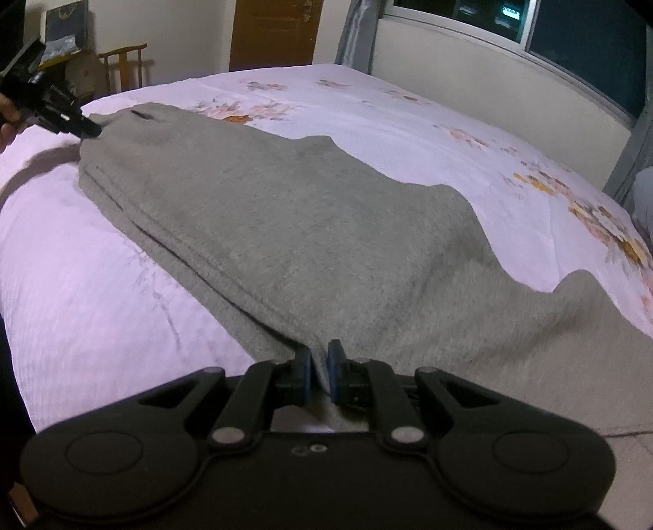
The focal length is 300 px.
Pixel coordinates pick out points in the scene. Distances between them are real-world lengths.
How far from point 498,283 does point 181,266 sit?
212mm

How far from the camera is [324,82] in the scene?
80.8 cm

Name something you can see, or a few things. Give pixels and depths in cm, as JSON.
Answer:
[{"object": "pants", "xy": [310, 228], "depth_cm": 20.2}]

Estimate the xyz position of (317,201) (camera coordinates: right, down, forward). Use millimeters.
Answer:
(-2, -59, 224)

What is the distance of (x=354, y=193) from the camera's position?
23.8cm

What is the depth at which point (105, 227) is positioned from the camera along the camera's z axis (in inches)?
7.58

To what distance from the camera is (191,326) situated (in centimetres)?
15.1

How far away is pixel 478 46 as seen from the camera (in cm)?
107.6

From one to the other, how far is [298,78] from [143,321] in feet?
2.94

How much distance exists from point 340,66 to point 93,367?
1408 millimetres

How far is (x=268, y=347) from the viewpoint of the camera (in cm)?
14.3

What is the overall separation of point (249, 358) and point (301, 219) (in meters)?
0.10

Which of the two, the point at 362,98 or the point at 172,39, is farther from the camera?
the point at 172,39

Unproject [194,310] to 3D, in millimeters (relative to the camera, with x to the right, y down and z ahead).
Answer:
(-70, 18, 158)

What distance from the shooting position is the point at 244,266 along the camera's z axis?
0.17m

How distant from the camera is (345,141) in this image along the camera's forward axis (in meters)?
0.40

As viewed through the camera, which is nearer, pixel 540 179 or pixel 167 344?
pixel 167 344

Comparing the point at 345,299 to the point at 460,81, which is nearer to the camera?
the point at 345,299
